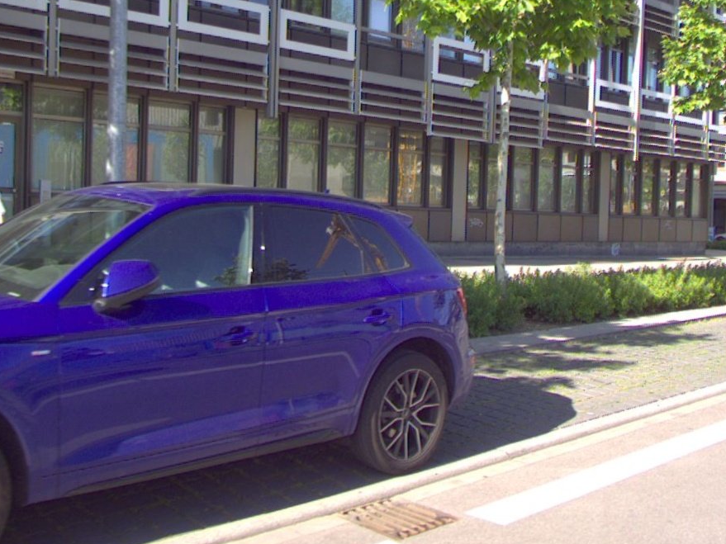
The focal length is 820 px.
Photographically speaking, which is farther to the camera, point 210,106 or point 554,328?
point 210,106

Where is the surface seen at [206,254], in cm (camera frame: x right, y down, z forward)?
(-80, -8, 412)

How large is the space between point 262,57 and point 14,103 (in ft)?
17.3

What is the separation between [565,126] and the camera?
982 inches

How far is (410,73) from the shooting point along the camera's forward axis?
22009 mm

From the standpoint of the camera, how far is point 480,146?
26.2m

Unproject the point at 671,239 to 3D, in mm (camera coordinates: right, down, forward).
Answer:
(11491, -1212, 31818)

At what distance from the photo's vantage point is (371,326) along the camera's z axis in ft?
15.5

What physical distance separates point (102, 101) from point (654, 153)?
844 inches

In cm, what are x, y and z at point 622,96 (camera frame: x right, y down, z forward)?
(895, -590, 2899)

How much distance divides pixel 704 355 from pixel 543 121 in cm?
1582

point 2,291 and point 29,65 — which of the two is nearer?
point 2,291

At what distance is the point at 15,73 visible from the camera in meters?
15.0

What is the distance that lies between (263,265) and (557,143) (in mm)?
23942

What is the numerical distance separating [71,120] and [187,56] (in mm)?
2904

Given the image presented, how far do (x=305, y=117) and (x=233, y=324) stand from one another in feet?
54.8

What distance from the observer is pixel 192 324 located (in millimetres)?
3962

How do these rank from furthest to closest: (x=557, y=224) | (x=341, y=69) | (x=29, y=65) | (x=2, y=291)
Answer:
(x=557, y=224), (x=341, y=69), (x=29, y=65), (x=2, y=291)

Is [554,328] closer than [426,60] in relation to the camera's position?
Yes

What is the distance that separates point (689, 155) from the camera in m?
32.3

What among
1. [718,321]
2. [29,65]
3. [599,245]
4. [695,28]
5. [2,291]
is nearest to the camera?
[2,291]

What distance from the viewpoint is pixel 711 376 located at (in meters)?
8.43

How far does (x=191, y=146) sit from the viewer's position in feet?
58.6
